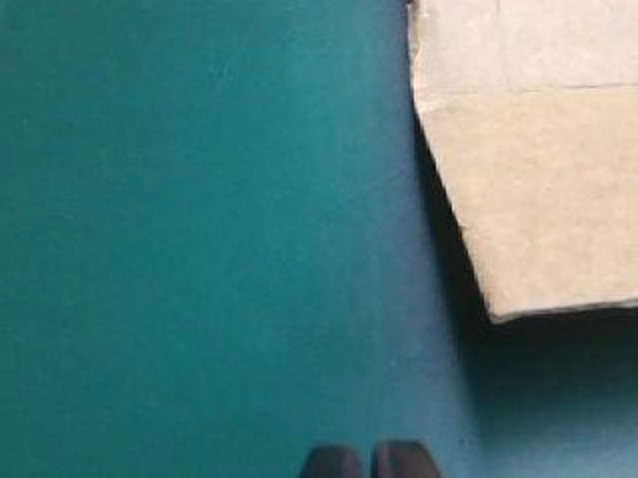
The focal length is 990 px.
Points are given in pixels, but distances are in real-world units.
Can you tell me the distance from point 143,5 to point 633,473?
17.7cm

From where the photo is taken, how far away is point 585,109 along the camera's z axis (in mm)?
240

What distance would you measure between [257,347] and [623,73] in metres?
0.114

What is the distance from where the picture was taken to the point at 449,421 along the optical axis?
21.9 cm

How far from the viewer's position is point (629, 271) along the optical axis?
0.190 m

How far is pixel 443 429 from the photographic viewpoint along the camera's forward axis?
218mm

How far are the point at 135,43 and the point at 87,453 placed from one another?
0.366 feet

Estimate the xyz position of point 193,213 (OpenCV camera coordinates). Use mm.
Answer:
(-31, -6, 249)

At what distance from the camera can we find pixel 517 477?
21.2 cm

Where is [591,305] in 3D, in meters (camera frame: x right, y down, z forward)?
(0.051, 0.012, 0.184)

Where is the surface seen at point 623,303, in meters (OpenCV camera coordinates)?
(0.058, 0.012, 0.185)

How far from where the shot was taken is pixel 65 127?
265mm

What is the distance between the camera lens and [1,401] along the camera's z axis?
236 millimetres

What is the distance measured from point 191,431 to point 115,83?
0.099 meters

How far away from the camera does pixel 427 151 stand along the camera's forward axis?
9.71 inches

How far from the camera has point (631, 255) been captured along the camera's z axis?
19.4 centimetres

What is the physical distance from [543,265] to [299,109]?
90 millimetres

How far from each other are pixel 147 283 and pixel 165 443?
40 mm
